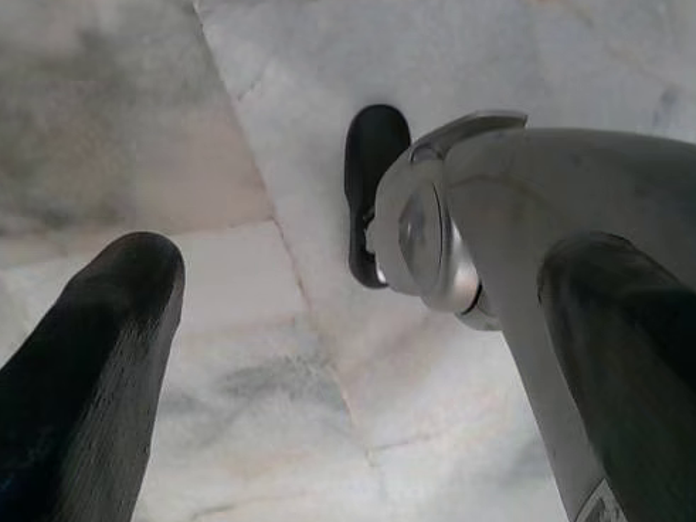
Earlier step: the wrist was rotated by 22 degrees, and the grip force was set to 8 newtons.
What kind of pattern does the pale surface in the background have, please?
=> Marble-like veining
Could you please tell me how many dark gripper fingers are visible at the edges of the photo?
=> Two
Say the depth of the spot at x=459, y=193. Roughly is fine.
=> 0.22 metres
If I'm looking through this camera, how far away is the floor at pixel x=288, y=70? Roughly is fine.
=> 0.56 metres
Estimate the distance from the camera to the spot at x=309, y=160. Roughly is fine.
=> 0.58 metres
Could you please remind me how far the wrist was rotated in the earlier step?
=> The wrist was rotated by 22 degrees.
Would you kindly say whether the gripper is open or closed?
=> Open
